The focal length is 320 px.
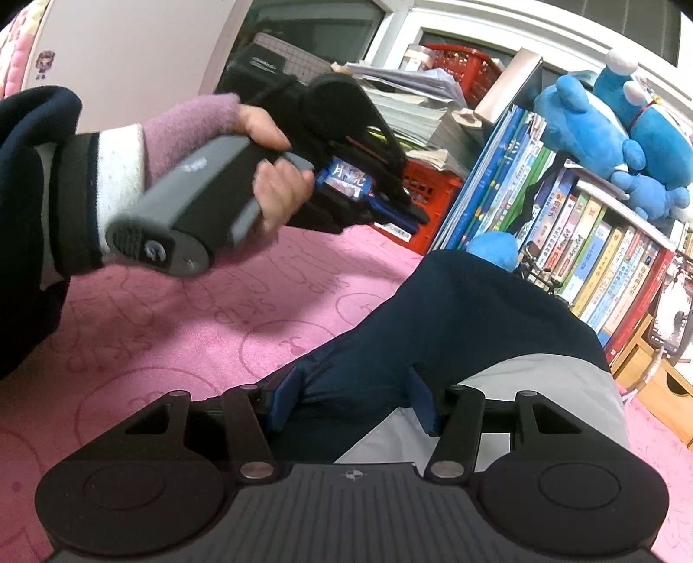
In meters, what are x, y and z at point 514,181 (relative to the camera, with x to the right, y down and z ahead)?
(0.234, -0.173, 0.412)

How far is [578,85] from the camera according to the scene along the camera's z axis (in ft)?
0.993

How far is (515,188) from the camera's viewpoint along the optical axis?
415mm

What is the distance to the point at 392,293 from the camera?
336 millimetres

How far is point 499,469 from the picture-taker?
54 millimetres

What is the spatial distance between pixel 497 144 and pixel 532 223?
128mm

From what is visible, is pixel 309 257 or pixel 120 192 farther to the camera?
pixel 309 257

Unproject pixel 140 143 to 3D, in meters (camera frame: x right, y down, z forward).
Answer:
(-0.099, -0.072, 0.113)

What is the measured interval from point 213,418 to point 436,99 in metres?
0.474

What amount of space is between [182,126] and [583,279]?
1.755ft

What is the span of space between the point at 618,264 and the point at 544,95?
28.9 centimetres

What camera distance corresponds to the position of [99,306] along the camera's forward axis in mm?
159

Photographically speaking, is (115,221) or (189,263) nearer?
(115,221)

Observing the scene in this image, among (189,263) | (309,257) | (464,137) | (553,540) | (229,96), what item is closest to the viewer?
(553,540)

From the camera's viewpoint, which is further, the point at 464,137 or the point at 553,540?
the point at 464,137

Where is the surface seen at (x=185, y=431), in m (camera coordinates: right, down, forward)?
(-0.040, 0.032, 0.066)

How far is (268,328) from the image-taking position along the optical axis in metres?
0.214

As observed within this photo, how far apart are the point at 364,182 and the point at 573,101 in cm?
37.7

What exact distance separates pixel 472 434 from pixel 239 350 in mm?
151

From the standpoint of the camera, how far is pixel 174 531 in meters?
0.036

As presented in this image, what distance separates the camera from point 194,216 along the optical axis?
108 mm

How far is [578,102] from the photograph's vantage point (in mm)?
315

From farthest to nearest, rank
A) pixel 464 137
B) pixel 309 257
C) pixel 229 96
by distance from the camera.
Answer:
pixel 464 137 → pixel 309 257 → pixel 229 96
